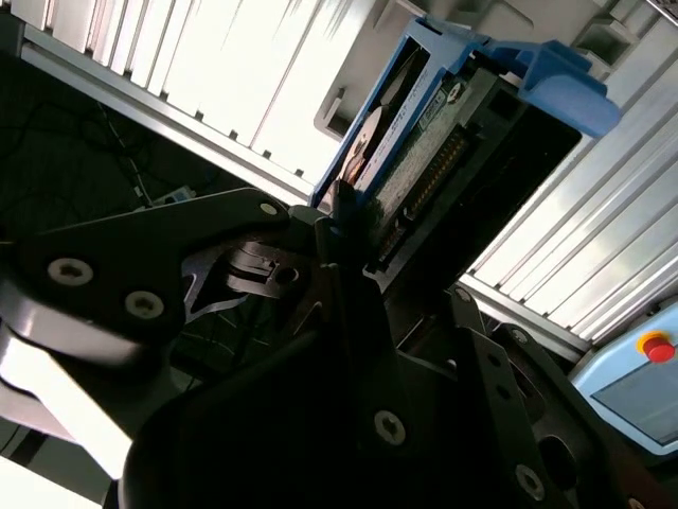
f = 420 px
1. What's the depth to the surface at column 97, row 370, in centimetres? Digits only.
7.0
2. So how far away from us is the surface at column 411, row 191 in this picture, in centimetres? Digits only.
12.1
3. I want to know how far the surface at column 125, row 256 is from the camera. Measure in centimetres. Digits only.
7.9
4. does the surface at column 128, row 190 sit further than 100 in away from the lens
nope
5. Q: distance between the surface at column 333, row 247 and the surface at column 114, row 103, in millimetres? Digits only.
426
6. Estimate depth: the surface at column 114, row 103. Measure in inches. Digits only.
17.2
